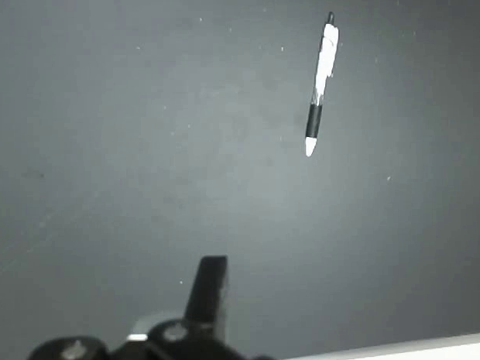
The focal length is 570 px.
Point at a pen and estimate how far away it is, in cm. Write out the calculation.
Position in the image: (331, 34)
Edges: (308, 156), (334, 16)
Span in pixels = sqrt((334 - 308)**2 + (156 - 16)**2) = 142 px
Actual span ~ 14.1 cm
Distance = focal length * actual span / span in pixels = 570 * 14.1 / 142 = 56.6 cm
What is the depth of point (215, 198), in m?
0.609
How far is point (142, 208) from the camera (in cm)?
60.6
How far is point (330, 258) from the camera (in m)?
0.651
